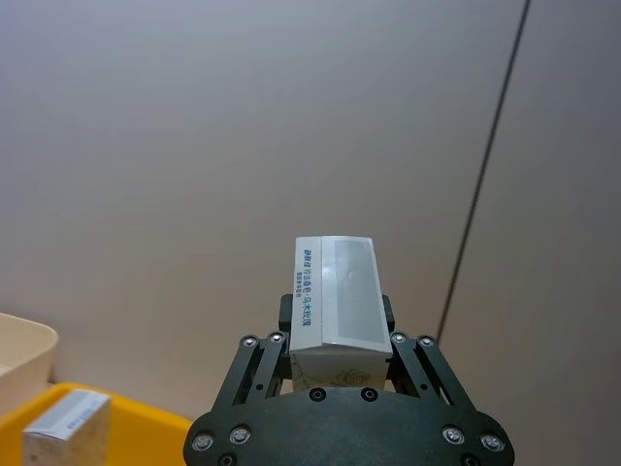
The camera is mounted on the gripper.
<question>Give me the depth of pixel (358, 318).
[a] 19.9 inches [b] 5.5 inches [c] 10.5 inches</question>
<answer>b</answer>
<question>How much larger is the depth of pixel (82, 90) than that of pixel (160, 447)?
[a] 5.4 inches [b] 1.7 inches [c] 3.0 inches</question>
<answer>c</answer>
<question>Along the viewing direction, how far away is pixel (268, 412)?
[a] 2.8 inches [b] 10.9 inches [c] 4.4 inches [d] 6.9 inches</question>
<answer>c</answer>
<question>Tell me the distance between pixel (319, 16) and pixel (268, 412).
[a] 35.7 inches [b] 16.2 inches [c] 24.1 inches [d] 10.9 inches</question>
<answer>b</answer>
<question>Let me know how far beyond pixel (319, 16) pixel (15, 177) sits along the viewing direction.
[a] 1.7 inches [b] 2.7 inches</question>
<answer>b</answer>
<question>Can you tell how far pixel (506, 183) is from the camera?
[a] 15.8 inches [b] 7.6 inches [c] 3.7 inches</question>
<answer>a</answer>
